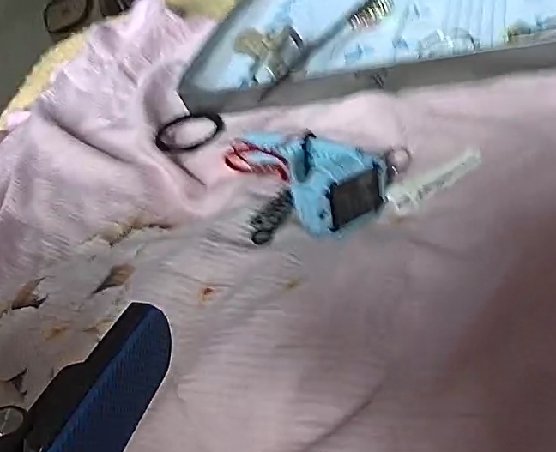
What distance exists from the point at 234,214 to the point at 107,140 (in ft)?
0.712

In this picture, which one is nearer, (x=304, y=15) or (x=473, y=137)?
(x=473, y=137)

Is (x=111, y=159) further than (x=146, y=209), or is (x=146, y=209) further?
(x=111, y=159)

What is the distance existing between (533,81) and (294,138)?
0.158 metres

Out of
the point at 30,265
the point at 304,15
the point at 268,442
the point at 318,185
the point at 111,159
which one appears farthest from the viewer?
the point at 304,15

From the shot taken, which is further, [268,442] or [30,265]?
[30,265]

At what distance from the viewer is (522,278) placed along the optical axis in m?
0.205

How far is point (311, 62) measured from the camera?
1.415ft

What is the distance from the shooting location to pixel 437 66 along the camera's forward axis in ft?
1.047

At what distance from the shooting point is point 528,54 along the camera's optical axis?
0.939 ft

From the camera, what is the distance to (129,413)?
9.6 cm

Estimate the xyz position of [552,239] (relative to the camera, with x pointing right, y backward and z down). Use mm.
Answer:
(120, -210, 8)

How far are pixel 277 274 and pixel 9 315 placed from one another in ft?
0.602

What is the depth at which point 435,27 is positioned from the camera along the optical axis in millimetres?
383

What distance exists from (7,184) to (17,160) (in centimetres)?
3.6

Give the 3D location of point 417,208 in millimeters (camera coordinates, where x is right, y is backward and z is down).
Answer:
(73, -272, -9)

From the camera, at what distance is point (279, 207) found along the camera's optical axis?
1.024 feet

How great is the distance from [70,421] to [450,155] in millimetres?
254

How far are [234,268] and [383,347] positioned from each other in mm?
94

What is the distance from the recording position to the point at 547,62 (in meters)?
0.285

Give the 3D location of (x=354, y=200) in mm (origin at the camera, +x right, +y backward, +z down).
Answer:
(42, -286, -14)

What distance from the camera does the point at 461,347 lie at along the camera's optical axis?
0.649 feet

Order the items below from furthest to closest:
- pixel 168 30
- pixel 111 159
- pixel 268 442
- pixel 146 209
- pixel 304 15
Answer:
pixel 168 30
pixel 304 15
pixel 111 159
pixel 146 209
pixel 268 442
